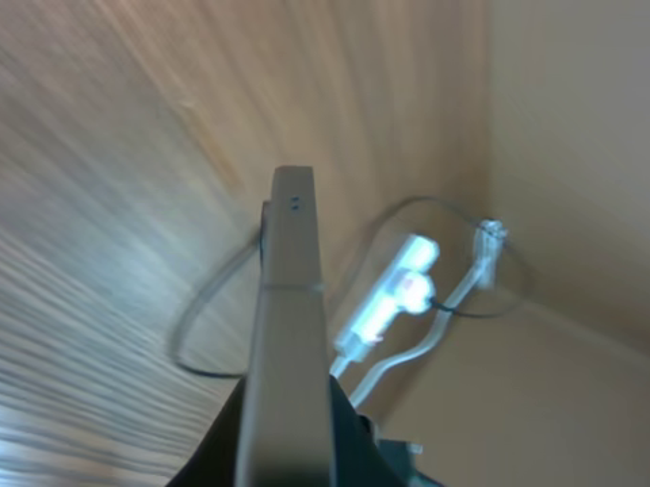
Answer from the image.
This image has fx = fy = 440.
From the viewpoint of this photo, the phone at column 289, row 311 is 84 mm away.
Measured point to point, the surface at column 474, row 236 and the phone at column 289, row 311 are 831 mm apart.
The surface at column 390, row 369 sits 819 mm from the camera.
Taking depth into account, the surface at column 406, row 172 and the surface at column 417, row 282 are 152 mm apart.
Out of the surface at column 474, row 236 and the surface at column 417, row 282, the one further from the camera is the surface at column 474, row 236.
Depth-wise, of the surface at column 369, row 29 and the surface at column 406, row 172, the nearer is the surface at column 369, row 29.
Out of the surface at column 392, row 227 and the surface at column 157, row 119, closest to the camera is the surface at column 157, row 119.
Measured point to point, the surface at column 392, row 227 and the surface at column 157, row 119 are 376 mm apart.
